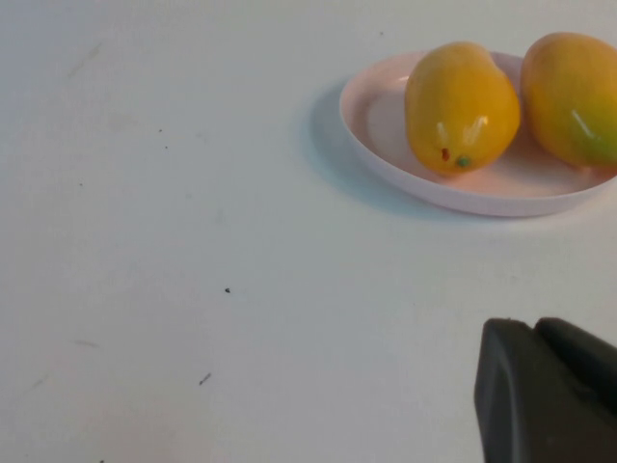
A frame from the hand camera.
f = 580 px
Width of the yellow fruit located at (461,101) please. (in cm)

6.4 cm

